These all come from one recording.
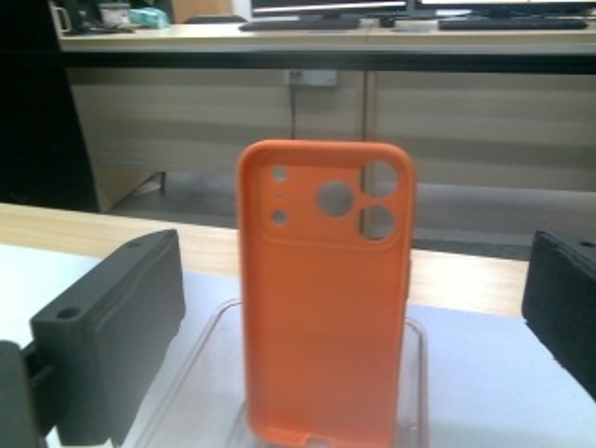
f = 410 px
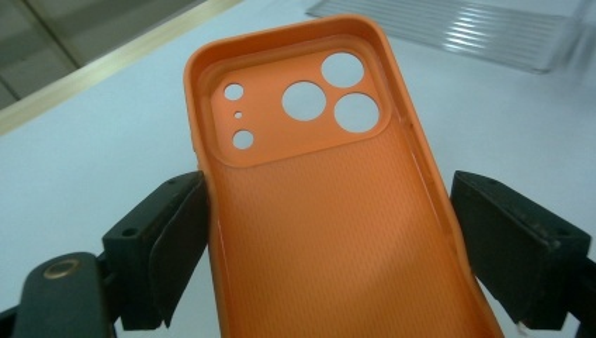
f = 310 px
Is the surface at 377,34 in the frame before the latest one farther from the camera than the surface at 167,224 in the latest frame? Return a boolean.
True

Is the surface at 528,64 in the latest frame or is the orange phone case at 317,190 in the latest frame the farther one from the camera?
surface at 528,64 in the latest frame

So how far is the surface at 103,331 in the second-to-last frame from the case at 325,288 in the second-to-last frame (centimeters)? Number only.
13.1

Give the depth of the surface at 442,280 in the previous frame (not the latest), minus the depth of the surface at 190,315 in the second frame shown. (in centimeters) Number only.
18.9

